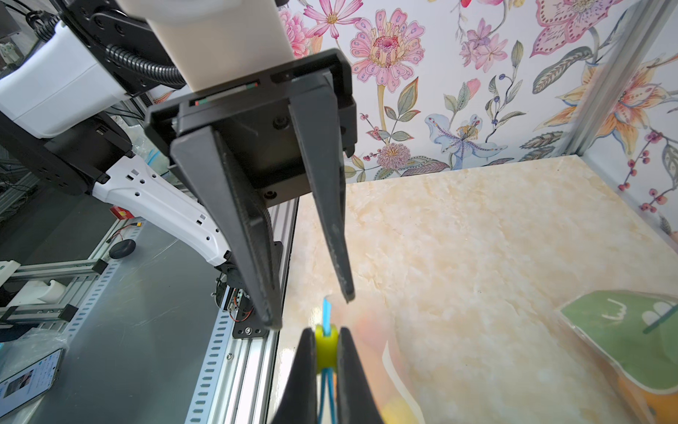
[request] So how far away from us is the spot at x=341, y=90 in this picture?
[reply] 4.7 in
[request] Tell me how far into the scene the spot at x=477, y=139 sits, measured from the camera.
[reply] 25.5 in
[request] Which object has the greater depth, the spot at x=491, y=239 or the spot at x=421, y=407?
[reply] The spot at x=491, y=239
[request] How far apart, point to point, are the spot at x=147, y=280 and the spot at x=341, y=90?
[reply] 27.9 in
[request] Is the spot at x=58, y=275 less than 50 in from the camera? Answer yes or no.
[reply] Yes
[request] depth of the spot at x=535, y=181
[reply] 22.8 in
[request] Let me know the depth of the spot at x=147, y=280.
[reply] 23.7 in
